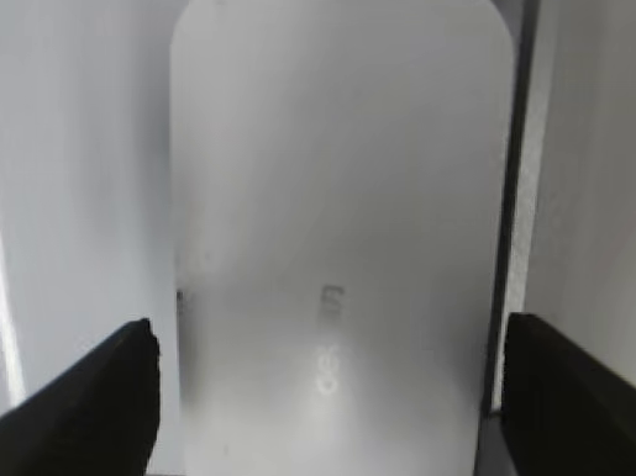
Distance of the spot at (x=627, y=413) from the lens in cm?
The depth is 8.0 cm.
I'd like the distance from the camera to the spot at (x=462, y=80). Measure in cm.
The spot at (x=462, y=80) sits about 10.9 cm away.
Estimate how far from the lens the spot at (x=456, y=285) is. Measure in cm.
Close to 11.6 cm.
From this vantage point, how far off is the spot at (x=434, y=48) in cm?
Close to 10.9 cm.
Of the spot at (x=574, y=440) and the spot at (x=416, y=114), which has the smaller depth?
The nearer one is the spot at (x=574, y=440).
